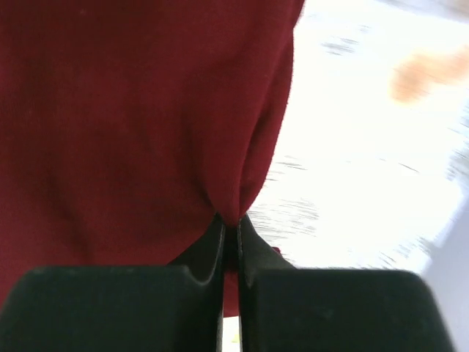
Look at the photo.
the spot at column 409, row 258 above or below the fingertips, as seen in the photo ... below
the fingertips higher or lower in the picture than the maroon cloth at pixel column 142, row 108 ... lower
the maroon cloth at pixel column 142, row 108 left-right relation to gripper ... left
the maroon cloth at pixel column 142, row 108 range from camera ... 13.9 centimetres
